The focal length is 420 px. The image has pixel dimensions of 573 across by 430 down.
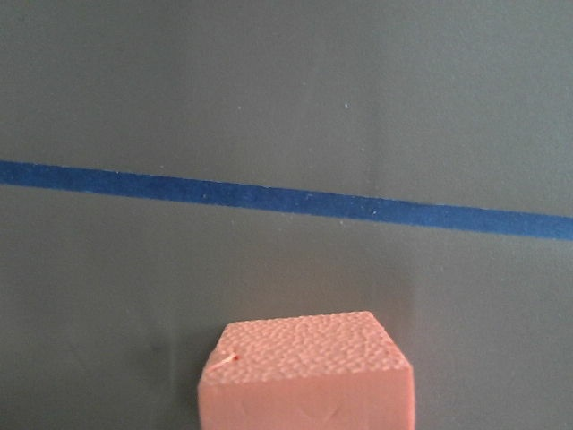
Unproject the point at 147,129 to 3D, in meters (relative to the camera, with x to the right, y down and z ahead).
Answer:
(-0.057, -0.036, 0.171)

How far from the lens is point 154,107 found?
17.0cm

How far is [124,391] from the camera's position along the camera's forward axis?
0.570 feet

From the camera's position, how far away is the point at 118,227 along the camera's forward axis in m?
0.172

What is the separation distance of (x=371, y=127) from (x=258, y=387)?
10.9cm

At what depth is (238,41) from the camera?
0.556 feet

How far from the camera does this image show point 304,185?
17.1 centimetres

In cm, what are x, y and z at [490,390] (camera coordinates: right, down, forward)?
(8.5, 7.2, 17.3)

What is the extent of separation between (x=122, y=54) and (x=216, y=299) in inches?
4.25

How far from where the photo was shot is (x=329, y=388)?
0.370 feet

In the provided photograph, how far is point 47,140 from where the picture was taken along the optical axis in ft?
0.561

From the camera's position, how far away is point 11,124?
171mm

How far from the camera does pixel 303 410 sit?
11.3cm

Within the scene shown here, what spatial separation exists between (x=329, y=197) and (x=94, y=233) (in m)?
0.098

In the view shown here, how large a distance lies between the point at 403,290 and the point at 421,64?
93 millimetres

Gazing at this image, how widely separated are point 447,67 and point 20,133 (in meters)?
0.177

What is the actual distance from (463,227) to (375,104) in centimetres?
6.2

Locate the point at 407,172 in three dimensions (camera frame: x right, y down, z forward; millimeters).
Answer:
(50, -18, 171)
